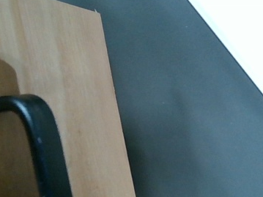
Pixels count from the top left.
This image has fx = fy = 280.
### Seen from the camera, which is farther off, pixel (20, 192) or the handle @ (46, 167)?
Pixel (20, 192).

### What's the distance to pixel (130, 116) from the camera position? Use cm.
42.5 cm.

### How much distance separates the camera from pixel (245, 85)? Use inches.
13.1 in.

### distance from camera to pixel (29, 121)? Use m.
0.124 m.

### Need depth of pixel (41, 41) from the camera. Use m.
0.192 m.

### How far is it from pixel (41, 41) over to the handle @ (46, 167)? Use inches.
3.9 in.

